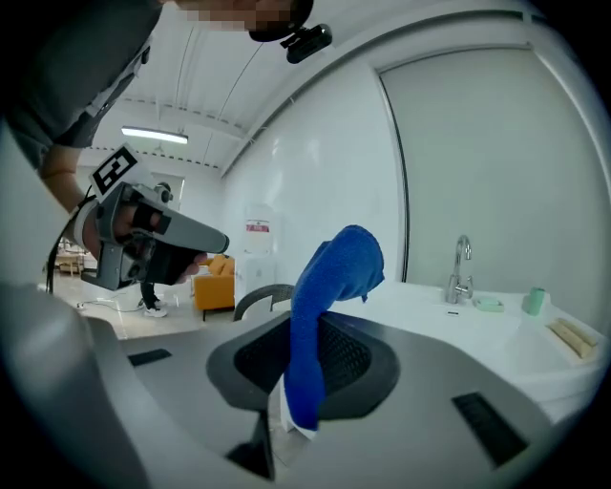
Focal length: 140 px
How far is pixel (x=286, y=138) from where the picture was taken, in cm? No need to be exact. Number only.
141
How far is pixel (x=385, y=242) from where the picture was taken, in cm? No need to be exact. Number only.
71
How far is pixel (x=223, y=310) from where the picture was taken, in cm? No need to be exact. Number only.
165
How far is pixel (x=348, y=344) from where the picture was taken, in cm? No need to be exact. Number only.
7
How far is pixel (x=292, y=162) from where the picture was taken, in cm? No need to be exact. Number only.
131
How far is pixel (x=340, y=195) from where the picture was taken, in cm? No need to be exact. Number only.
92
